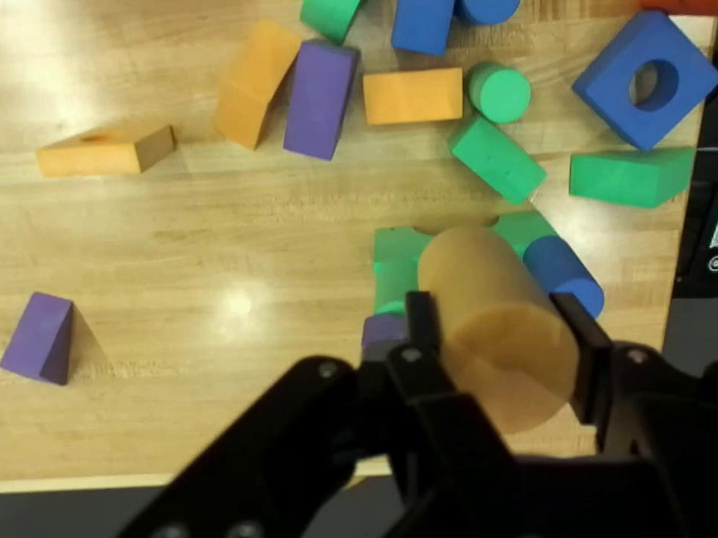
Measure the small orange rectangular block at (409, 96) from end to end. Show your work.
Real size ≈ 7.5 cm
Opposite edges: (364, 100), (462, 93)
Size in pixels = √((462 − 364)² + (100 − 93)²) = 98 px
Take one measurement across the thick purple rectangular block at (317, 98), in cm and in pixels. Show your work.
Real size ≈ 3.8 cm
Opposite edges: (291, 92), (345, 105)
Size in pixels = √((345 − 291)² + (105 − 92)²) = 56 px
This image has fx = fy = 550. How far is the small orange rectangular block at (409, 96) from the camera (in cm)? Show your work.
Distance = focal length × real size ÷ size in pixels = 550 × 7.5 ÷ 98 = 42.1 cm
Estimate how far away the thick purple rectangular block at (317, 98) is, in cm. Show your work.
Distance = focal length × real size ÷ size in pixels = 550 × 3.8 ÷ 56 = 37.3 cm
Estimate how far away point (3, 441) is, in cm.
60.1
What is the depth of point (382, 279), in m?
0.407
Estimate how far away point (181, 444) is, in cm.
60.3
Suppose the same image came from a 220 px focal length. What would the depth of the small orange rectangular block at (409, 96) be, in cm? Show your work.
Distance = focal length × real size ÷ size in pixels = 220 × 7.5 ÷ 98 = 16.8 cm
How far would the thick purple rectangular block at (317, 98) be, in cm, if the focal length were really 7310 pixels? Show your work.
Distance = focal length × real size ÷ size in pixels = 7310 × 3.8 ÷ 56 = 496.0 cm
